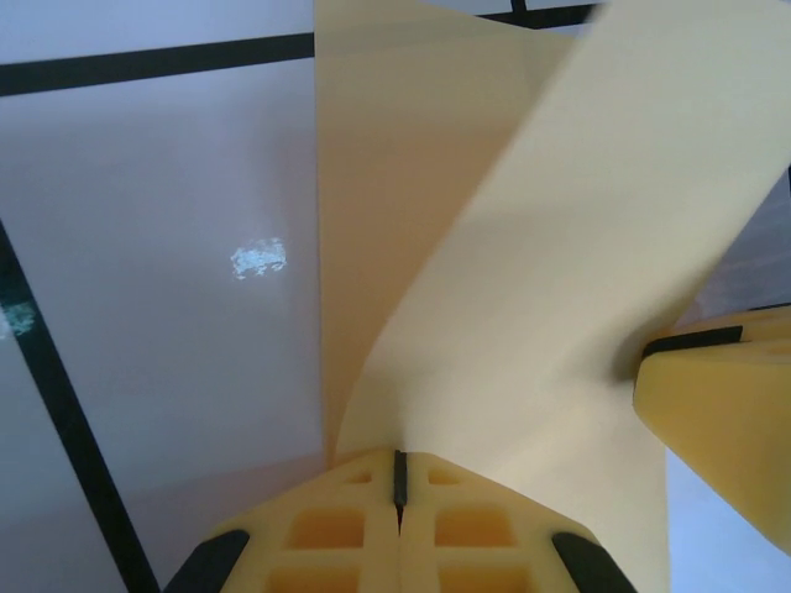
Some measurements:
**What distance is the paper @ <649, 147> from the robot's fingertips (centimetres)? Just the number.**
9.4

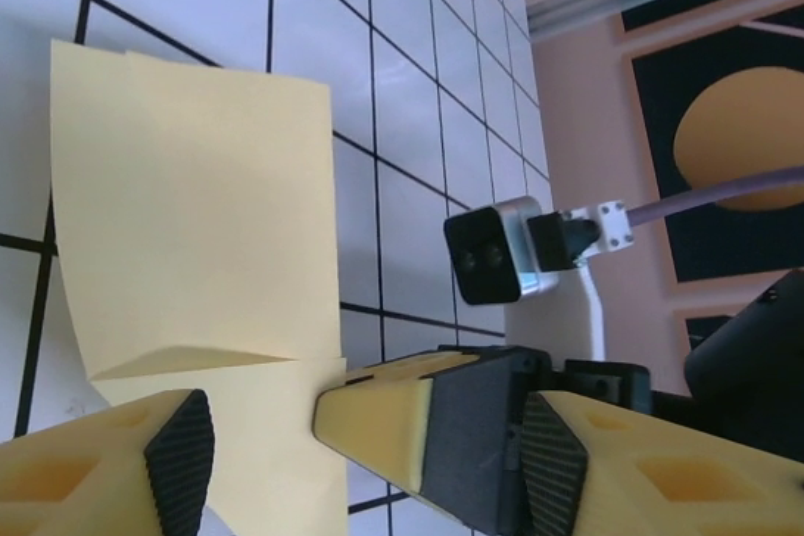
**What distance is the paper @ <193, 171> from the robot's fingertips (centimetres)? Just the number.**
11.9

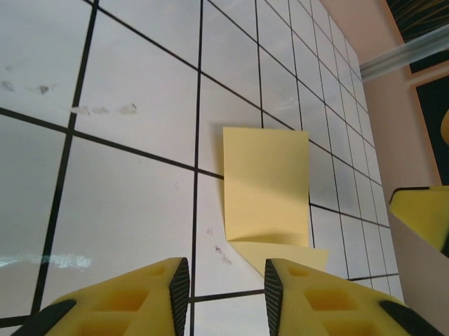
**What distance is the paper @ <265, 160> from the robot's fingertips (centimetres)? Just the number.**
18.2

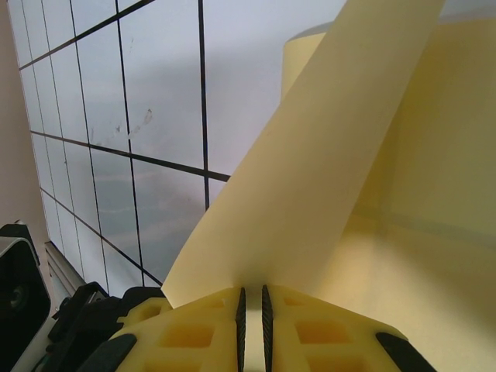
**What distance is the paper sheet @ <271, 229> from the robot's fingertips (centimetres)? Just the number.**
2.3

